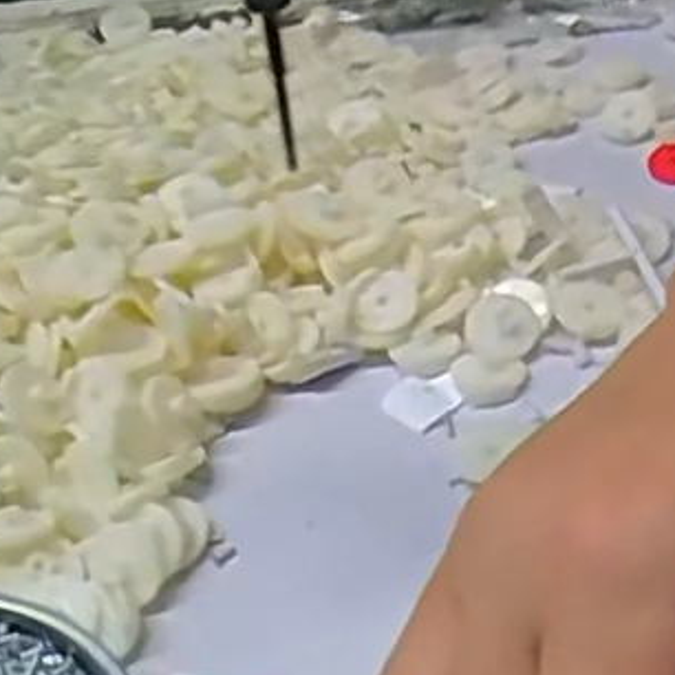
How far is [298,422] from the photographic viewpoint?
392mm

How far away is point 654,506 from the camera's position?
178 millimetres

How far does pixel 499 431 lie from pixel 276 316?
0.083 m

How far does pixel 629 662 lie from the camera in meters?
0.171

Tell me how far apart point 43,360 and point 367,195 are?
12.2 cm

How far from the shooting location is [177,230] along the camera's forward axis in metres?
0.429

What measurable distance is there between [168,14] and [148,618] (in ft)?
1.157

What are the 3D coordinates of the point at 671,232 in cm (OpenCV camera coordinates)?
(11.6, -3.6, 42.9)

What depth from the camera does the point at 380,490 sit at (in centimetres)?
36.2

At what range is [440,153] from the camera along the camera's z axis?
0.488 metres

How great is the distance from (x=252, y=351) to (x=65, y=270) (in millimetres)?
65

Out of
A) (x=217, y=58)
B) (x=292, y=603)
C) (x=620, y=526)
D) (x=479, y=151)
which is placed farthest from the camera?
(x=217, y=58)

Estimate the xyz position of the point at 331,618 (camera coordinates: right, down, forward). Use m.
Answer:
(-0.001, 0.073, 0.331)

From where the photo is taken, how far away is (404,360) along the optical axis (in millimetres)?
400

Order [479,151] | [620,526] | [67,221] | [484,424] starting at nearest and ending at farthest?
[620,526]
[484,424]
[67,221]
[479,151]

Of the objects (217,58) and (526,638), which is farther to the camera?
(217,58)

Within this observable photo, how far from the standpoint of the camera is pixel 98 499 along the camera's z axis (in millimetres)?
355

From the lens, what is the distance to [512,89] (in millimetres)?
510

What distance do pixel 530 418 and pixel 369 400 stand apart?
0.051 meters

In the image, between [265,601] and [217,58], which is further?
[217,58]

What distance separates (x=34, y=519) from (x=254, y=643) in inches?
2.86

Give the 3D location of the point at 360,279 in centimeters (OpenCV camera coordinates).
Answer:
(0.8, -1.9, 41.0)

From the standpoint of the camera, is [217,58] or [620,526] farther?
[217,58]
